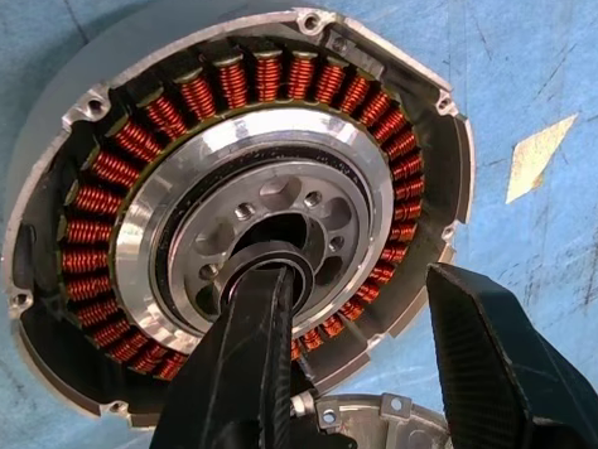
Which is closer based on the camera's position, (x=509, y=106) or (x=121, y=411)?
(x=121, y=411)

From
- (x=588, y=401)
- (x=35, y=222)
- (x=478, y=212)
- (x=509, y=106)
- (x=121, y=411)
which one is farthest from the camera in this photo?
(x=478, y=212)

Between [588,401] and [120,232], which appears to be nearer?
[588,401]

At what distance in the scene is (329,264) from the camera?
11.0 centimetres

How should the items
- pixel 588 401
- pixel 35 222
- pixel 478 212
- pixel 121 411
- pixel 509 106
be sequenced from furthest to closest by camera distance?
pixel 478 212
pixel 509 106
pixel 121 411
pixel 35 222
pixel 588 401

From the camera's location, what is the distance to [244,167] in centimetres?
9.1

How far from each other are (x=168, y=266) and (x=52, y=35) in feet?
0.16

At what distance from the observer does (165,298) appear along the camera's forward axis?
0.10 meters

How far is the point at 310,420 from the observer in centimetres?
12.3

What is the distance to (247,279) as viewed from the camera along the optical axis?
91 millimetres

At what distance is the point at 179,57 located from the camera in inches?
3.17

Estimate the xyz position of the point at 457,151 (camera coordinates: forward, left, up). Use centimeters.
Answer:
(10.8, -3.5, 1.6)

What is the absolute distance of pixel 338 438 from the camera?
12.2cm

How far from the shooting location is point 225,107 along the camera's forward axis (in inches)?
3.41

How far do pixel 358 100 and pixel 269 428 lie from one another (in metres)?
0.06

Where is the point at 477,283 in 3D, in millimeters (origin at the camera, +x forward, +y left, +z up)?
(85, -31, -10)

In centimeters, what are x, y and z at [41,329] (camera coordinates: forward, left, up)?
(9.2, 4.8, -2.0)

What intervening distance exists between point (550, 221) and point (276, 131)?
148 mm

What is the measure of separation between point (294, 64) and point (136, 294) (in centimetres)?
5.3

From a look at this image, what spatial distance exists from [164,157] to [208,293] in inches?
1.14

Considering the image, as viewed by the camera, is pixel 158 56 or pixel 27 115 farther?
pixel 27 115

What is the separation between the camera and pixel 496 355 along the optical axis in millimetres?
67
